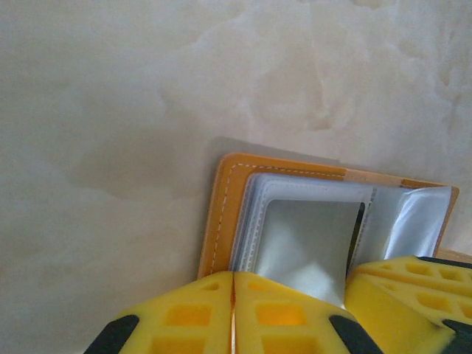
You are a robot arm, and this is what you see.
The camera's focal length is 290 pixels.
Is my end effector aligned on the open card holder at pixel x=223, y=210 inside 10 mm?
No
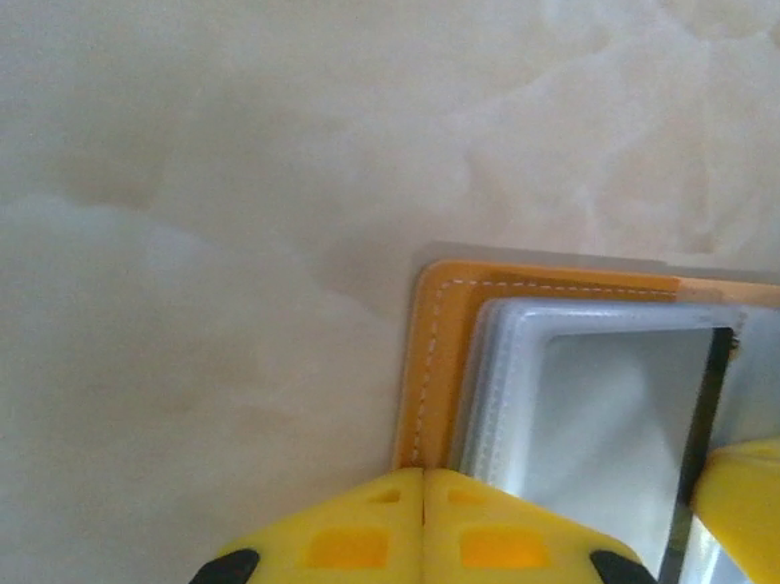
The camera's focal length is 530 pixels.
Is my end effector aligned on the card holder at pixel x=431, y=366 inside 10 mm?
No
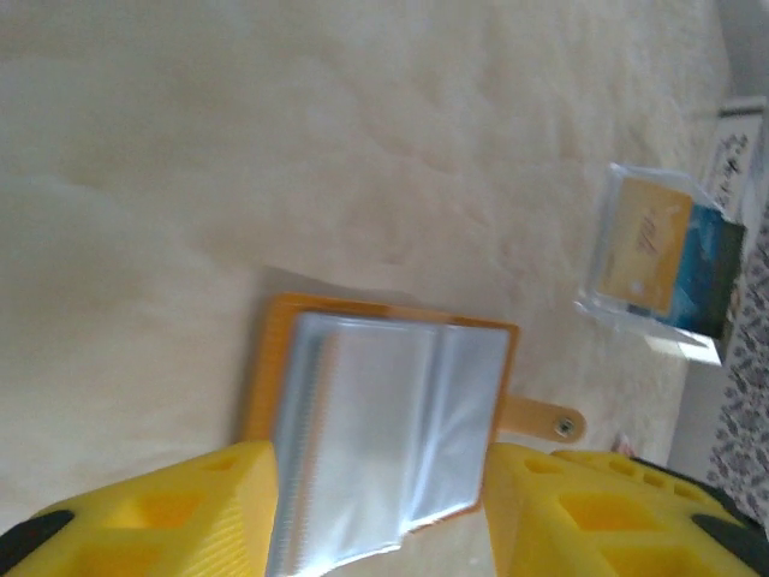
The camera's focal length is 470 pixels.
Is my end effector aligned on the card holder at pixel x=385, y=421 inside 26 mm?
No
